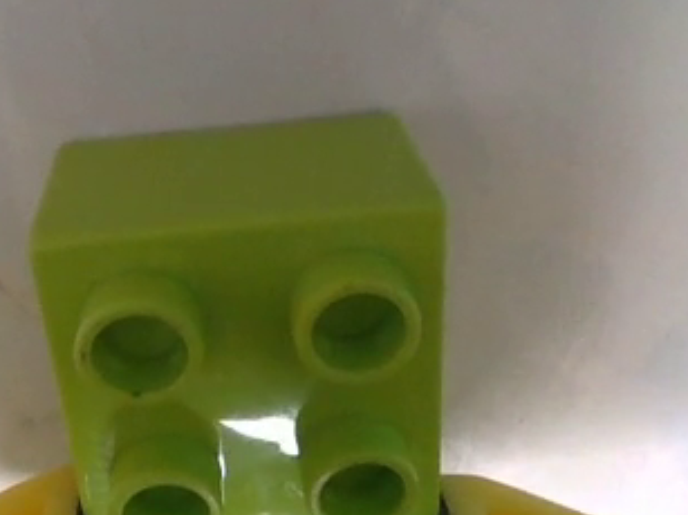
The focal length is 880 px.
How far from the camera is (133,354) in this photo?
0.230ft

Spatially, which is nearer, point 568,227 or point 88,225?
point 88,225

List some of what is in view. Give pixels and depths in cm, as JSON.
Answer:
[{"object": "lime brick", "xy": [247, 242], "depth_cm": 6.7}]

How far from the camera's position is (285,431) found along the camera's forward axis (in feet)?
0.248

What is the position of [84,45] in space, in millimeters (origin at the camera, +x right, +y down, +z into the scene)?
(-22, -18, 73)

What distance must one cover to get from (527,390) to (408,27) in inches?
1.76

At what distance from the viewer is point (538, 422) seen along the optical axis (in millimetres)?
104

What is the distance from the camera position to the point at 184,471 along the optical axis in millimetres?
72

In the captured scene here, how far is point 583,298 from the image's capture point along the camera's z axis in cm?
9.6

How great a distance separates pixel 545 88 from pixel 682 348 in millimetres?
37

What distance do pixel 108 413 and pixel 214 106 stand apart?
0.028m

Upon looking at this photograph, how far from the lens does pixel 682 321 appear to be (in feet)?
0.329

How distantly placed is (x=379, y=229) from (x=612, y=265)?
0.037 metres

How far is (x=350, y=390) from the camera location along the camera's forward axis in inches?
2.95

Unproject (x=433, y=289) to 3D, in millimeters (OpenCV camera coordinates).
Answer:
(7, 2, 72)

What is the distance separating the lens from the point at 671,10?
8.1cm
